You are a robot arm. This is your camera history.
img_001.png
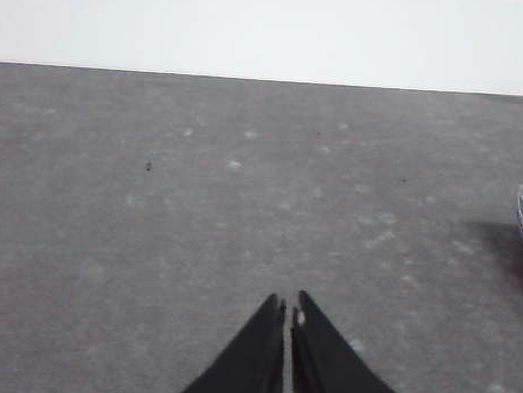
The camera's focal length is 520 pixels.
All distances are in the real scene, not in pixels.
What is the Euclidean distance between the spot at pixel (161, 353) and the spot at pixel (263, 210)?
6.4 inches
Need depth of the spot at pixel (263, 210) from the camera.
16.5 inches
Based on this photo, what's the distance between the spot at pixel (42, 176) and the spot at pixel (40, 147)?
2.3 inches
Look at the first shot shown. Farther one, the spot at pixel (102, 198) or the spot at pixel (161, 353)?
The spot at pixel (102, 198)
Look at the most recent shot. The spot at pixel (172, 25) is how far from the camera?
26.4 inches
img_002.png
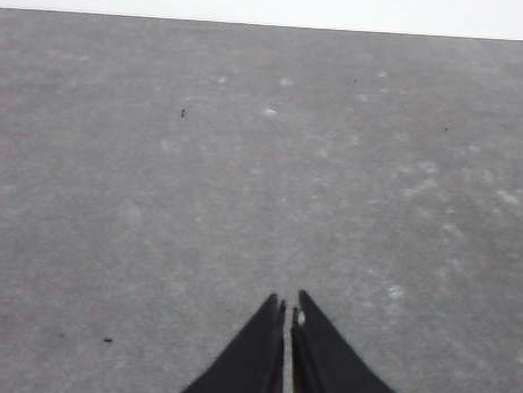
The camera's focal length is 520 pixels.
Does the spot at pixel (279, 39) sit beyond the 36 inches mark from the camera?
No
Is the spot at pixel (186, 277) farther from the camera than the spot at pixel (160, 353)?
Yes
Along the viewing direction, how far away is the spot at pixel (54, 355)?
9.7 inches
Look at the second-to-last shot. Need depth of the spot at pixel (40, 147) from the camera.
19.1 inches
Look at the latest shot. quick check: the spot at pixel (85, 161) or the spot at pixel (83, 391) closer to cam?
The spot at pixel (83, 391)
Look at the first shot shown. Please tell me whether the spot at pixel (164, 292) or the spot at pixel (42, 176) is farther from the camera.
The spot at pixel (42, 176)
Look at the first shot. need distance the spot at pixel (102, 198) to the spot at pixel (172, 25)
13.2 inches
